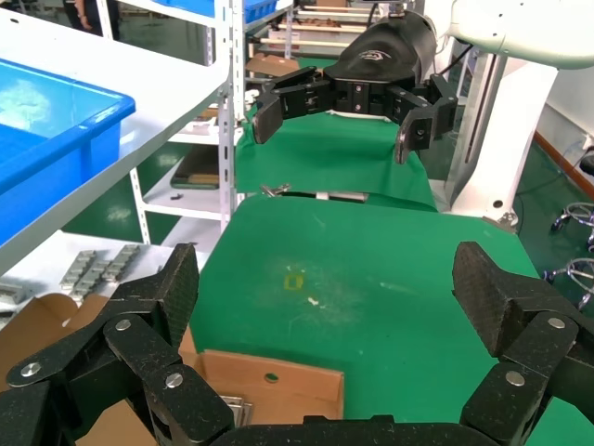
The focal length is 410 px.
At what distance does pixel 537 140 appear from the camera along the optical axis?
3379 mm

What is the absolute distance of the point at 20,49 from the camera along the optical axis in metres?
0.611

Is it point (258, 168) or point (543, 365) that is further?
point (258, 168)

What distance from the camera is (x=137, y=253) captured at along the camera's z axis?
90.4cm

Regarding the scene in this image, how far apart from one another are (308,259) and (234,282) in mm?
141

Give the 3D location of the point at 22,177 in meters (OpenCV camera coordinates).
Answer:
(-0.190, -0.031, 0.278)

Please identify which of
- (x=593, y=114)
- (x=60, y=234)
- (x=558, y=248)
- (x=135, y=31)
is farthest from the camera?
(x=135, y=31)

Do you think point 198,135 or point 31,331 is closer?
point 31,331

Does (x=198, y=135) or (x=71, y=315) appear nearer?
(x=71, y=315)

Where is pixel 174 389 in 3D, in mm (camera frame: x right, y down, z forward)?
(-25, 35, 83)

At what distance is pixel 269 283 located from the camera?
674 mm

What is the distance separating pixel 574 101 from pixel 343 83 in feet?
11.180

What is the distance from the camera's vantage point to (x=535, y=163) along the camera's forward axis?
3117 mm

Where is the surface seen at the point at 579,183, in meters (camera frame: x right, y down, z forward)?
(1.960, -0.273, 2.780)

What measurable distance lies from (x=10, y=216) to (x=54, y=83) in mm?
178

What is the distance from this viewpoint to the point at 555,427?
1.581 ft

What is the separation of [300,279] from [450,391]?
28.5 centimetres

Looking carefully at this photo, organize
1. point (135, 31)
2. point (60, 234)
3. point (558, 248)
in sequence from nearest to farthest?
point (60, 234) < point (558, 248) < point (135, 31)

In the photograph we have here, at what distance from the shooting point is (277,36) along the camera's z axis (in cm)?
243.1

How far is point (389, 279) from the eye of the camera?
69.6cm

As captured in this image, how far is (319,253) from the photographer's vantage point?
0.748 metres

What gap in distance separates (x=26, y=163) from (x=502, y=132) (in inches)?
70.95

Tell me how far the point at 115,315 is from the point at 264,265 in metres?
0.602
